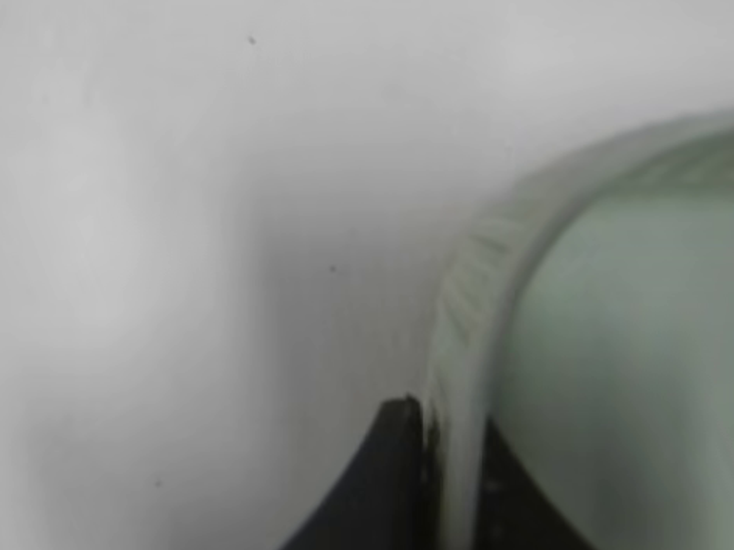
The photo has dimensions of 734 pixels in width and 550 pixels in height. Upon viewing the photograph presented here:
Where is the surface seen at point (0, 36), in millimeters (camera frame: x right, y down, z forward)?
(-75, -49, 162)

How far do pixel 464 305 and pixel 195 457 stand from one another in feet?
0.23

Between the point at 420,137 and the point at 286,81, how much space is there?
3.3 centimetres

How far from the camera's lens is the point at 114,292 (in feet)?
0.57

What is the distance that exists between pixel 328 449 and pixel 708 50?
13.4 cm

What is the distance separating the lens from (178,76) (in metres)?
0.17

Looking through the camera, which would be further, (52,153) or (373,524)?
(52,153)

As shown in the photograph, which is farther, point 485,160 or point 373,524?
point 485,160

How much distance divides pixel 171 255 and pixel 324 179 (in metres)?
0.04

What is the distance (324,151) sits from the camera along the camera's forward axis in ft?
0.58

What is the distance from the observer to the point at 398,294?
17.8 centimetres

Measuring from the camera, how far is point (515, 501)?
8.7cm

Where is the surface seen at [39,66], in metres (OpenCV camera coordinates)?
(-0.068, -0.044, 0.165)

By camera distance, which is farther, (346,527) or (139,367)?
(139,367)

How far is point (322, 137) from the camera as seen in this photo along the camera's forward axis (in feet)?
0.58

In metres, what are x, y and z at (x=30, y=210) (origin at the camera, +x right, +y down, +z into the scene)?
(-0.071, -0.014, 0.169)

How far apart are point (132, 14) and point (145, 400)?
83mm

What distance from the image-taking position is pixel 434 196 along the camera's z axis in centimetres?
18.0

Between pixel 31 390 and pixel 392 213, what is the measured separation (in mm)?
87

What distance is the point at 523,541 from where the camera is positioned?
79mm

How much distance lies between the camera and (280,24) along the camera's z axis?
170 millimetres
